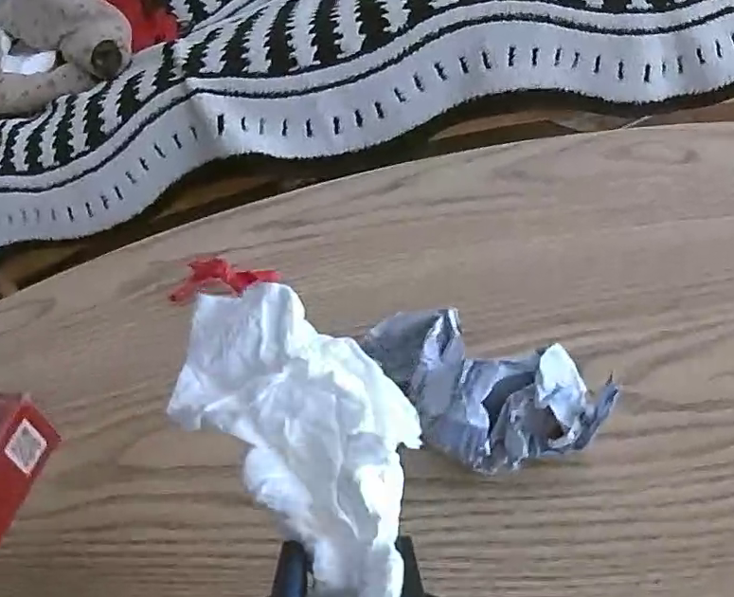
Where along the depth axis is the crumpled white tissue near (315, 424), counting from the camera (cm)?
approximately 12.1 centimeters
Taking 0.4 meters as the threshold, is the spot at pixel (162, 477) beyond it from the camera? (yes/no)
no
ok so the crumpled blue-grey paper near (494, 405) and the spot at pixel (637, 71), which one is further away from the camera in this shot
the spot at pixel (637, 71)
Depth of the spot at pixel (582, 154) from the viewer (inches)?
approximately 12.6 inches
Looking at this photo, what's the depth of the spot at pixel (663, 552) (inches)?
approximately 5.5 inches
